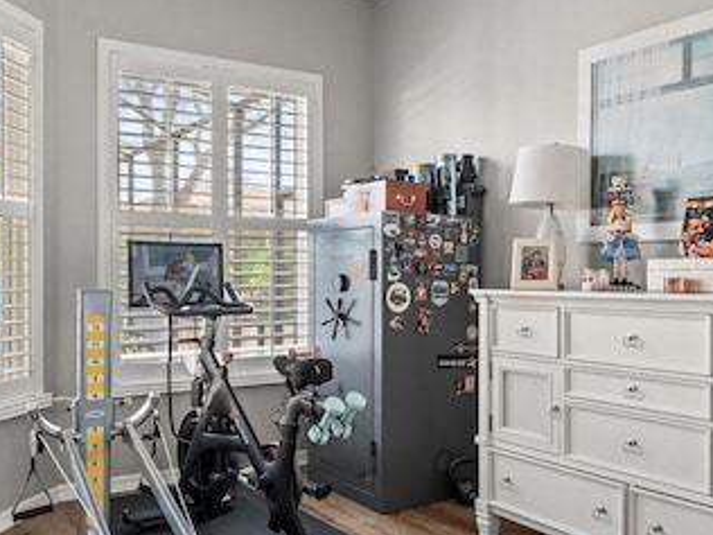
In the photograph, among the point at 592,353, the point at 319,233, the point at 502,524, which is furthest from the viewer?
the point at 319,233

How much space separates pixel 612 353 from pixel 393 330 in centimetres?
125

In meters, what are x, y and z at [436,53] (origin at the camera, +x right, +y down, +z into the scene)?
(0.47, -1.26, 4.49)

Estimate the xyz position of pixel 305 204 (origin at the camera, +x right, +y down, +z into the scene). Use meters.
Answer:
(-0.33, -0.39, 4.73)

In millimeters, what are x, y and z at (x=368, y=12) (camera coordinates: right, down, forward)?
(76, -1687, 5034)

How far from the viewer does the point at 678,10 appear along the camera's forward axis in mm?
3184

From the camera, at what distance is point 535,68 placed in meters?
3.83

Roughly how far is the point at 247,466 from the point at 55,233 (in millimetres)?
1573

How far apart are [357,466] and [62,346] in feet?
5.53

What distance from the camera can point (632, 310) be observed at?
2737 mm

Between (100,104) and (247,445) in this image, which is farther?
(100,104)

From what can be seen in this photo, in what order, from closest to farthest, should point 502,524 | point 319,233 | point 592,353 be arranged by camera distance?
1. point 592,353
2. point 502,524
3. point 319,233

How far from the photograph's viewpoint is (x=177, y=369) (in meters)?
4.23

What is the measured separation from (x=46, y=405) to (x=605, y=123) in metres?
2.87

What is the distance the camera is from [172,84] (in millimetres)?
4272

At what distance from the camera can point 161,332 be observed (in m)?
4.15

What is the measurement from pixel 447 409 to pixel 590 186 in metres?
1.36

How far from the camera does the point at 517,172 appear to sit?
3.41 meters

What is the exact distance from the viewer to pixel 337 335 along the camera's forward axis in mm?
4072

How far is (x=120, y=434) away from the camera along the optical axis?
2738 millimetres

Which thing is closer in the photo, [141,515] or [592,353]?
[592,353]

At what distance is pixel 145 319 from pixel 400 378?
4.78 ft
